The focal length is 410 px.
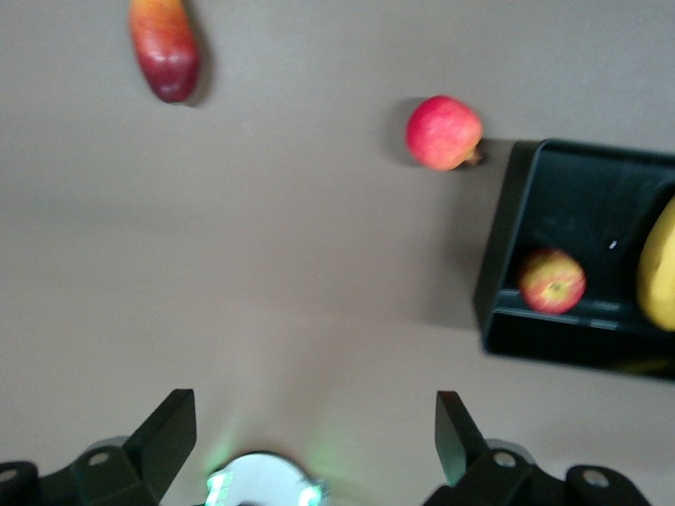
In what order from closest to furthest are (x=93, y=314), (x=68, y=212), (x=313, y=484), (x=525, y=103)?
1. (x=525, y=103)
2. (x=68, y=212)
3. (x=93, y=314)
4. (x=313, y=484)

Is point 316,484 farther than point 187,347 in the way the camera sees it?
Yes

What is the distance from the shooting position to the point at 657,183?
1.567 ft

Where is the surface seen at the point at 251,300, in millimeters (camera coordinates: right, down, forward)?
(-127, 62, 583)

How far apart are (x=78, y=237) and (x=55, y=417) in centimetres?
35.5

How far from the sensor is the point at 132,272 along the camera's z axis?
58.5 cm

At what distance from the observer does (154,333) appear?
2.031 feet

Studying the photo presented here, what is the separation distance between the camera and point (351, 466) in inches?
26.70

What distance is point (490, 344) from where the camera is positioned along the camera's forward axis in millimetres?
478

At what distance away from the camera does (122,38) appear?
473mm

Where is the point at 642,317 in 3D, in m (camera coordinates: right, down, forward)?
(0.402, 0.080, 0.539)

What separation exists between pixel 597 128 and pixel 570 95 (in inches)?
1.99

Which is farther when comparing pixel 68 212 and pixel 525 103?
pixel 68 212

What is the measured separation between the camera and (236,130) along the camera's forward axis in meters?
0.499

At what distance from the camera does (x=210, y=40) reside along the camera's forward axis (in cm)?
46.5

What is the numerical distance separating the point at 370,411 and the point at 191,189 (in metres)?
0.420

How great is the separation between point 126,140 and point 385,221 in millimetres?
346

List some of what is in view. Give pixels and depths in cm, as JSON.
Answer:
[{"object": "box", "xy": [496, 265], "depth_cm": 45.4}, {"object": "apple", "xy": [551, 279], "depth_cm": 45.8}, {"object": "banana", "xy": [658, 269], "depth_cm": 46.9}]
